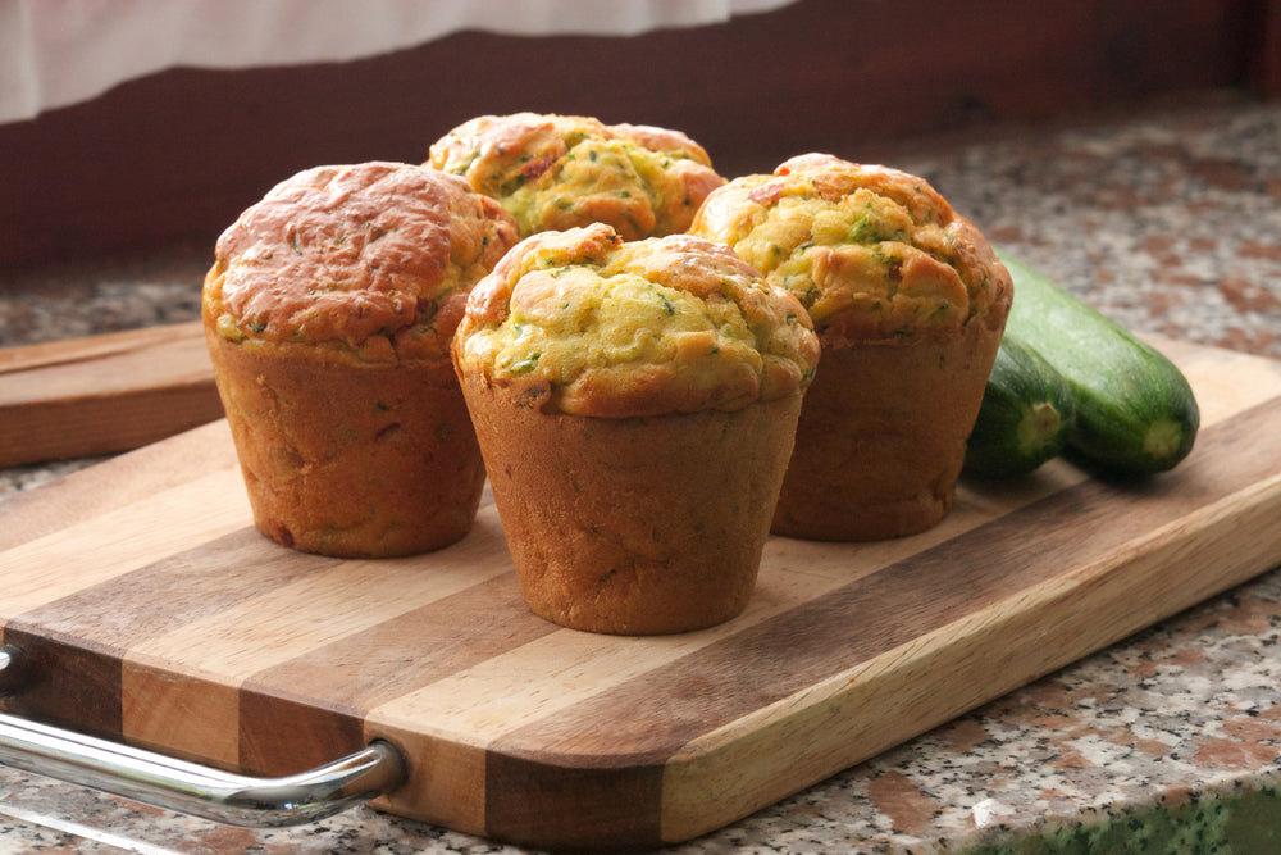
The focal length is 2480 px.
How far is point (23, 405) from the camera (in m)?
0.654
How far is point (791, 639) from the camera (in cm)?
51.6
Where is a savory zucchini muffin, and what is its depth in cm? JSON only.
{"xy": [634, 423], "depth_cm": 50.2}
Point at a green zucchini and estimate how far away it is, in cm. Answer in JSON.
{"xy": [1106, 380], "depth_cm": 60.9}
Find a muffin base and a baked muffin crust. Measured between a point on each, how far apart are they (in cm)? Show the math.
Muffin base: pixel (634, 509), depth ≈ 51.3 cm
Baked muffin crust: pixel (633, 326), depth ≈ 50.1 cm
Difference across the image ≈ 3.7 cm
Depth difference = 51.3 − 50.1 = 1.2 cm
Total distance = √(difference across the image² + depth difference²) = √(3.7² + 1.2²) = 3.9 cm
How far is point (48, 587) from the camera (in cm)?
54.1
